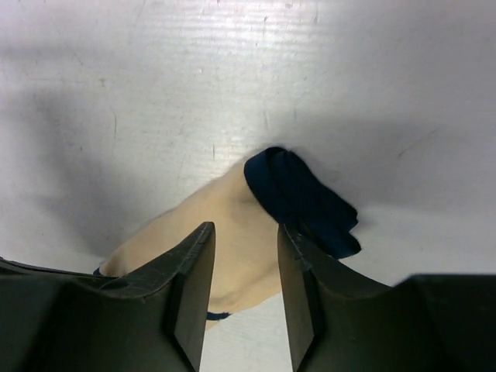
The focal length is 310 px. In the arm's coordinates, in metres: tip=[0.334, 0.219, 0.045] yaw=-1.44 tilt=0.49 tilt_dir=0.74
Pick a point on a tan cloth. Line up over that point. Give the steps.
Tan cloth: at (245, 279)
Where the gripper would land: (255, 196)
Offset right in the image ≈ -0.005 m
Offset up in the image ≈ -0.064 m
Image right, in the arm's axes = (cos(yaw), sin(yaw)) = (cos(-1.44), sin(-1.44)) = (0.130, -0.991)
Image up, in the arm's axes = (-sin(yaw), cos(yaw)) = (0.991, 0.130)
Move = offset right × image right + offset up × image up = -0.005 × (0.130, -0.991) + (-0.064) × (0.991, 0.130) = (-0.064, -0.003) m
Target = tip + move = (0.334, 0.219) + (-0.064, -0.003) = (0.270, 0.216) m
Distance to move = √((-0.064)² + (-0.003)²) = 0.064 m
Lined up before the move (within 0.02 m)? 0.064 ≥ 0.02, so no
